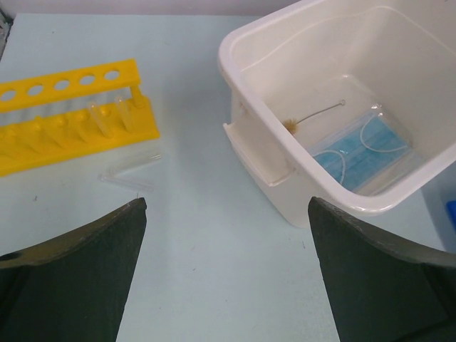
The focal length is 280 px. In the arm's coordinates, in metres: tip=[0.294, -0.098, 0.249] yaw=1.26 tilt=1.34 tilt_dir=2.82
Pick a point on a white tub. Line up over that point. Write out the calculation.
White tub: at (311, 55)
Going straight down, the gripper lands at: (216, 268)
Offset right in the image ≈ 0.130 m
Offset up in the image ≈ 0.288 m
Image right, in the arm's axes = (cos(yaw), sin(yaw)) = (cos(1.26), sin(1.26)) = (0.306, 0.952)
Image up, in the arm's axes = (-sin(yaw), cos(yaw)) = (-0.952, 0.306)
Move = offset right × image right + offset up × image up = 0.130 × (0.306, 0.952) + 0.288 × (-0.952, 0.306) = (-0.234, 0.212) m
Target = tip + move = (0.294, -0.098) + (-0.234, 0.212) = (0.060, 0.114) m
Length of the move = √((-0.234)² + 0.212²) = 0.316 m
Lined up to begin with (within 0.02 m)? 0.316 ≥ 0.02, so no
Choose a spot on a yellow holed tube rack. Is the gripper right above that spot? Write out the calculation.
Yellow holed tube rack: at (41, 142)
Going straight down, the gripper lands at: (216, 268)
Offset right in the image ≈ -0.261 m
Offset up in the image ≈ 0.170 m
Image right, in the arm's axes = (cos(yaw), sin(yaw)) = (cos(1.26), sin(1.26)) = (0.306, 0.952)
Image up, in the arm's axes = (-sin(yaw), cos(yaw)) = (-0.952, 0.306)
Move = offset right × image right + offset up × image up = -0.261 × (0.306, 0.952) + 0.170 × (-0.952, 0.306) = (-0.242, -0.196) m
Target = tip + move = (0.294, -0.098) + (-0.242, -0.196) = (0.052, -0.294) m
Length of the move = √((-0.242)² + (-0.196)²) = 0.311 m
Lined up (within 0.02 m)? 0.311 ≥ 0.02, so no
